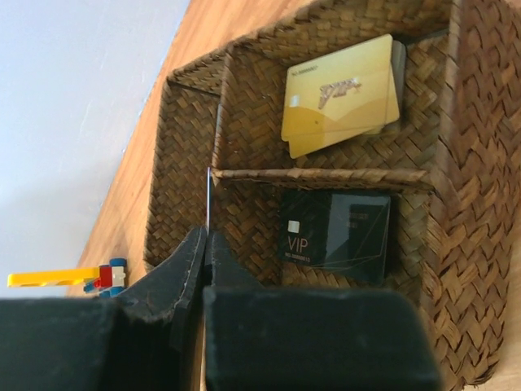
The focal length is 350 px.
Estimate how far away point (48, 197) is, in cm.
69.0
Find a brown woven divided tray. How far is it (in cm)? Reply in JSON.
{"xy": [444, 163], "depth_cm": 12.3}
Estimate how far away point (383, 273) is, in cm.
20.3
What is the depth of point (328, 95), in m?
0.234
